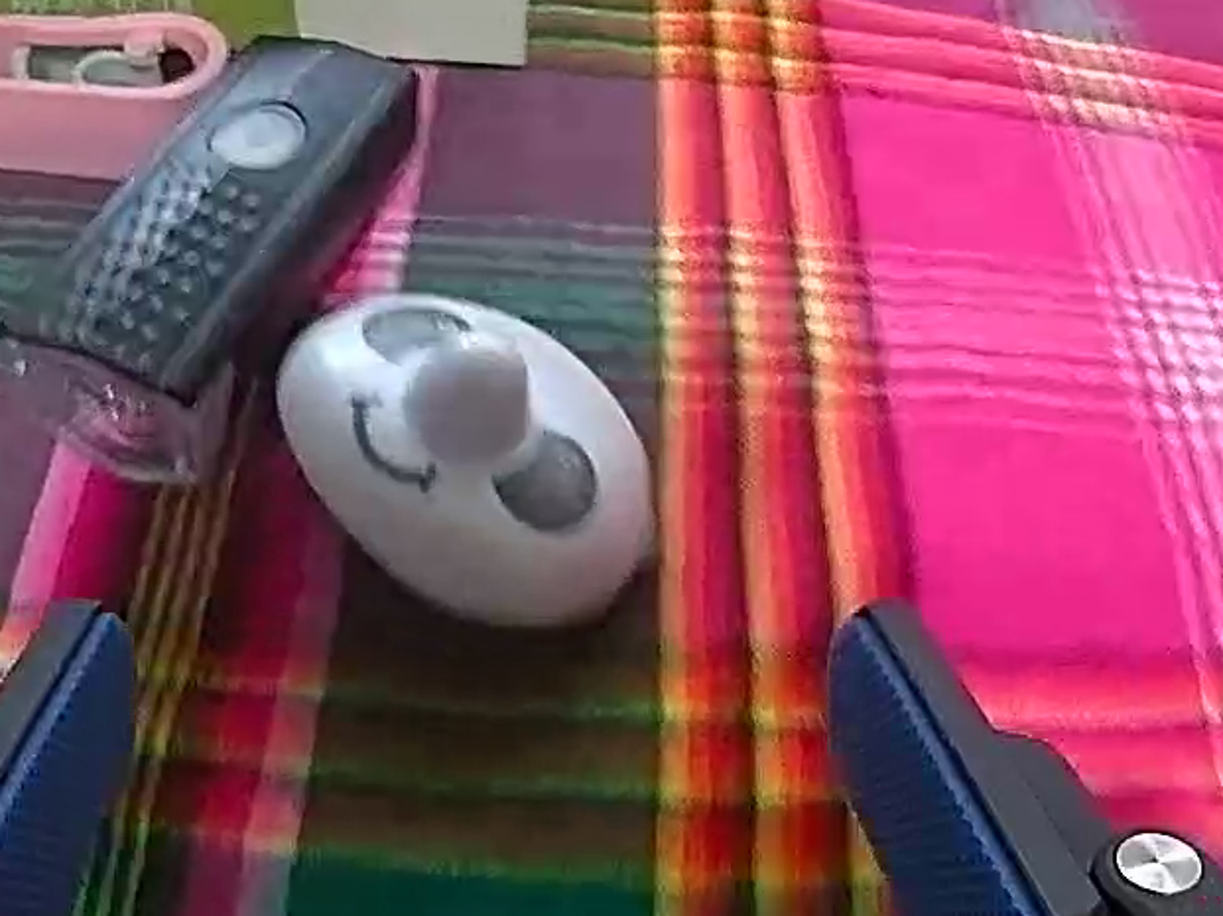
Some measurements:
Question: Determine the physical width of the white egg toy. (Unit: mm) Don't use digits.
Answer: forty-four millimetres

Question: What's the z-distance of the white egg toy from the camera in mm? Don't use digits.
Answer: one hundred twenty-three millimetres

